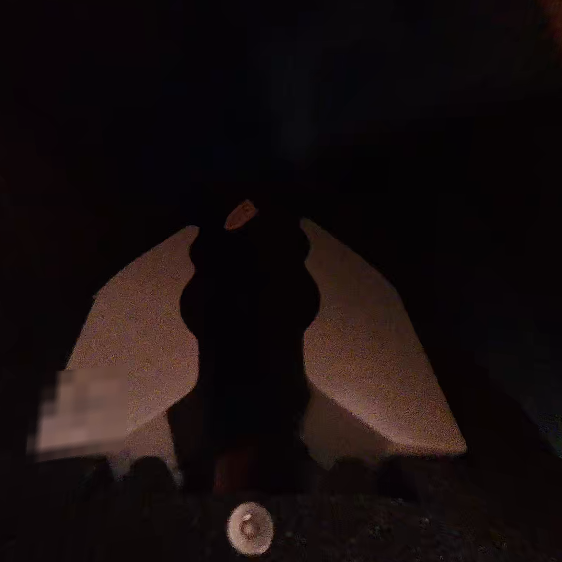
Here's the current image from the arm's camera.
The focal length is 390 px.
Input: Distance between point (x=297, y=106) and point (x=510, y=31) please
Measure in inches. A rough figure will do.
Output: About 4 in.
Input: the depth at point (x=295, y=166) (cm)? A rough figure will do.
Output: The depth is 15 cm.
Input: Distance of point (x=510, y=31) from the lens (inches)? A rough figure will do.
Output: That's 6 in.
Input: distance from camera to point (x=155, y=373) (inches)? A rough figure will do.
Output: Its depth is about 3 in.
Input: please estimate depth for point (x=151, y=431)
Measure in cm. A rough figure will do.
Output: Looks like 7 cm.
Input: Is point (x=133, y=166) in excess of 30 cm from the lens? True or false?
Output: false
